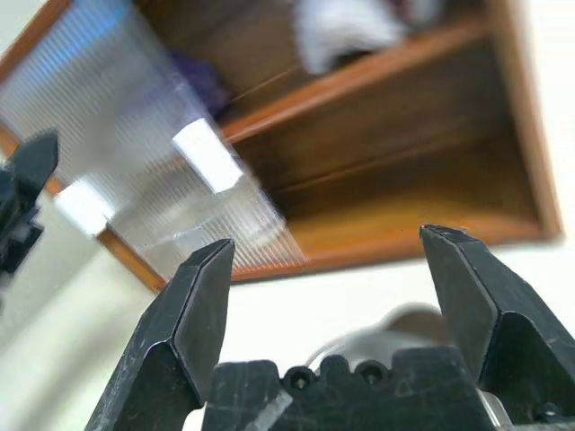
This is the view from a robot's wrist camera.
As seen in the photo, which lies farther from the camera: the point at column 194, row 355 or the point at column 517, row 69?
The point at column 517, row 69
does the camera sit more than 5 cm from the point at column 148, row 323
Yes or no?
Yes
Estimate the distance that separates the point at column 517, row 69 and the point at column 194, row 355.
24.0 cm
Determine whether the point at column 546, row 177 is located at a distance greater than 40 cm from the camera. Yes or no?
No
